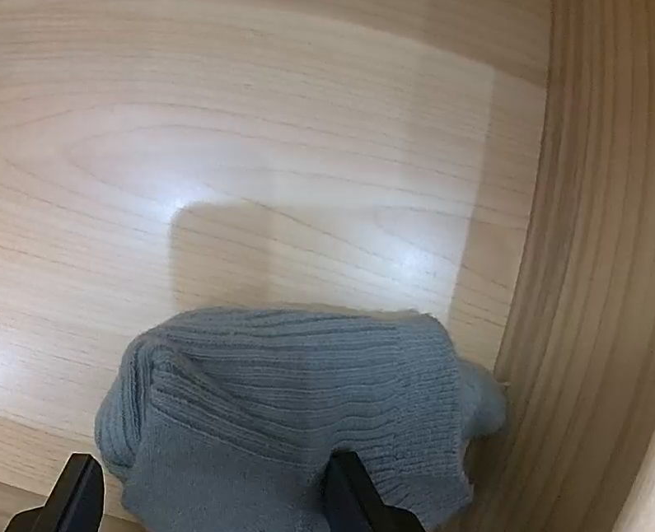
### how far is it the surface at (x=119, y=344) to the surface at (x=371, y=295)
(Unit: mm)
The straight-line distance between the surface at (x=119, y=344) and the surface at (x=371, y=295) is 60 mm.

### 200 mm — is the surface at (x=219, y=128) closer than that to the camera? Reply YES or NO.
YES

### Next, the distance between the surface at (x=135, y=30) and the surface at (x=485, y=198). (Unit: mm)
A straight line from the surface at (x=135, y=30) to the surface at (x=485, y=198) would be 93 mm long.

### From the camera, how far is the surface at (x=371, y=295) (mm)?
The surface at (x=371, y=295) sits 120 mm from the camera.

### Checking: how far is the surface at (x=485, y=198) from my camera right now (mm)?
The surface at (x=485, y=198) sits 122 mm from the camera.

### Please tell me the depth of the surface at (x=339, y=363) as seen from the camera. (Unit: mm)
From the viewpoint of this photo, the surface at (x=339, y=363) is 103 mm away.

